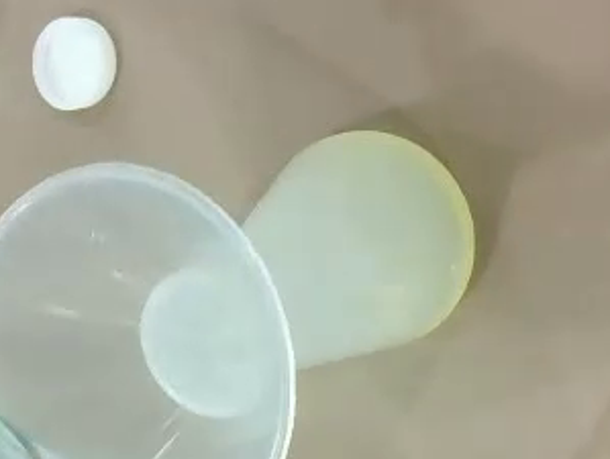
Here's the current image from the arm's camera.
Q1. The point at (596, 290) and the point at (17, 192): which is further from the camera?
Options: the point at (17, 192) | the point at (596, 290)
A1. the point at (17, 192)

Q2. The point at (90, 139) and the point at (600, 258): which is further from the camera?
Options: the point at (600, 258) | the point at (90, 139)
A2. the point at (90, 139)

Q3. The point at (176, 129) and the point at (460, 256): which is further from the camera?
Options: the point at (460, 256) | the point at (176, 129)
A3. the point at (176, 129)

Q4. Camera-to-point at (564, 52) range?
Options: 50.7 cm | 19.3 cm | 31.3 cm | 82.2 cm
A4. 31.3 cm

